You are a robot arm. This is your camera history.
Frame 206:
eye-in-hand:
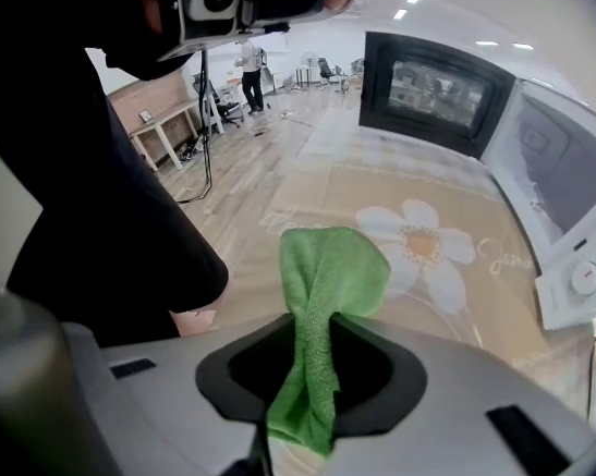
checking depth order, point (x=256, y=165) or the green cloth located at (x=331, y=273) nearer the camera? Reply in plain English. Of point (x=256, y=165) and the green cloth located at (x=331, y=273), the lower depth value goes to the green cloth located at (x=331, y=273).
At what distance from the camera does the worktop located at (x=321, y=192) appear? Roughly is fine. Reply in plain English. Seen from the camera, the worktop located at (x=321, y=192) lies at a depth of 25 cm.
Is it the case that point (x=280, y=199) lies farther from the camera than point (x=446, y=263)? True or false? true
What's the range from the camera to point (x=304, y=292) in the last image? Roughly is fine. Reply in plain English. From where the picture was taken, point (x=304, y=292) in the last image is about 11 cm away.
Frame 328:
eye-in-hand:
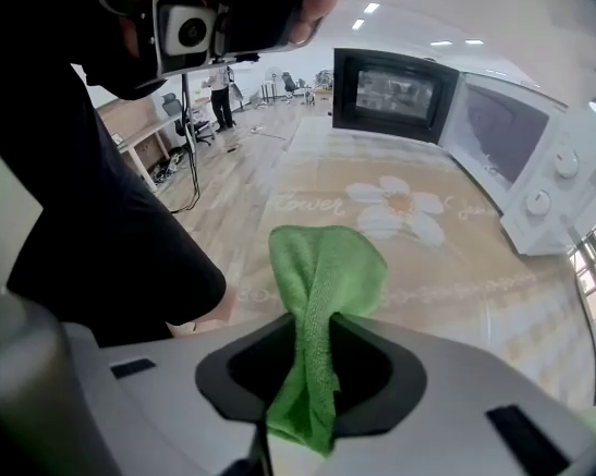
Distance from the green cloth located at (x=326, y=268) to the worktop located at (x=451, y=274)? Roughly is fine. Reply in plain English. Taking depth into account, the worktop located at (x=451, y=274) and the green cloth located at (x=326, y=268) are 18 cm apart.
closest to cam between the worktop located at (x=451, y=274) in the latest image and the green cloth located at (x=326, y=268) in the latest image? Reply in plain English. Of the worktop located at (x=451, y=274) in the latest image and the green cloth located at (x=326, y=268) in the latest image, the camera is closer to the green cloth.
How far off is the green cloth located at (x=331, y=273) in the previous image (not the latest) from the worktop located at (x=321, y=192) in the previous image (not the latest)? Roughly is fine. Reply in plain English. Straight-line distance, the worktop located at (x=321, y=192) in the previous image (not the latest) to the green cloth located at (x=331, y=273) in the previous image (not the latest): 17 cm.
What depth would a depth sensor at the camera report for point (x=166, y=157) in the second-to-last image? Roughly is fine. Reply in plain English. From where the picture was taken, point (x=166, y=157) in the second-to-last image is about 234 cm away.
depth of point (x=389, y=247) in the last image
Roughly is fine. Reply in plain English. Point (x=389, y=247) in the last image sits 19 cm from the camera.
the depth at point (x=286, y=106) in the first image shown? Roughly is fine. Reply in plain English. The camera depth at point (x=286, y=106) in the first image shown is 300 cm.
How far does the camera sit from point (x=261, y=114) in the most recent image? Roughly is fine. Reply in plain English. Point (x=261, y=114) in the most recent image is at a depth of 353 cm.
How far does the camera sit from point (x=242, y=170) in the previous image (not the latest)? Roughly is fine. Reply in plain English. The distance between the lens and point (x=242, y=170) in the previous image (not the latest) is 168 cm.
